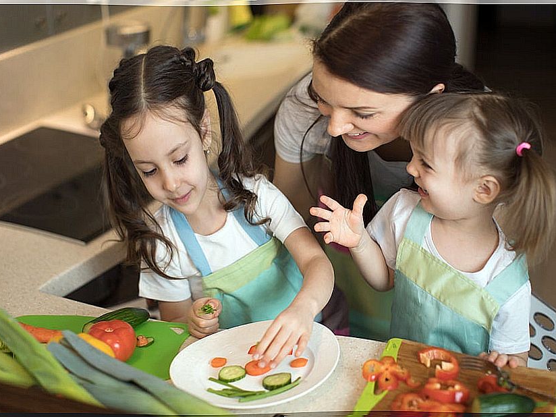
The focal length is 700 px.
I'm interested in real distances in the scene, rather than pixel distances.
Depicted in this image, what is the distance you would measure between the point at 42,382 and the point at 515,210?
532 mm

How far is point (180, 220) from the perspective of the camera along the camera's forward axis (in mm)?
959

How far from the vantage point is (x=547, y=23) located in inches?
33.2

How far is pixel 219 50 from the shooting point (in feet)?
3.72

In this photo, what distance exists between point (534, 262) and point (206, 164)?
0.41 m

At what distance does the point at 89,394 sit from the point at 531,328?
630mm

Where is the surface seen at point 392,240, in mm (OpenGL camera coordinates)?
(144, -40, -887)

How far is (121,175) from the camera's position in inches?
36.9

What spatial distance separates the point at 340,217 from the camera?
84 cm

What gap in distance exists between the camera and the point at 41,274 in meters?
1.05

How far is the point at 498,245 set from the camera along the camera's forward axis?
811 millimetres

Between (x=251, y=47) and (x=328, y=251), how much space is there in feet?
1.66

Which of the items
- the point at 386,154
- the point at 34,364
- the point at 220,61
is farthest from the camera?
the point at 220,61

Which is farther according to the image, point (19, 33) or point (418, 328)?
point (19, 33)

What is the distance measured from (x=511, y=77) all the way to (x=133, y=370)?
1.85 ft

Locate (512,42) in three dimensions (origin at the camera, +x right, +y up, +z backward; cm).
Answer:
(30, 21, -90)

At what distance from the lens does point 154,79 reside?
0.83 metres

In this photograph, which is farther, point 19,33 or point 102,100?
point 102,100

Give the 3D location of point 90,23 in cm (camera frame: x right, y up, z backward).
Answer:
(-37, 37, -140)

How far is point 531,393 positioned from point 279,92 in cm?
71

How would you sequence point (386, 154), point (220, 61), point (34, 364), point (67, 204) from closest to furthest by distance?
1. point (34, 364)
2. point (386, 154)
3. point (220, 61)
4. point (67, 204)

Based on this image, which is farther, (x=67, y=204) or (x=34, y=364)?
(x=67, y=204)

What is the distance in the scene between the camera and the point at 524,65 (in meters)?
0.88
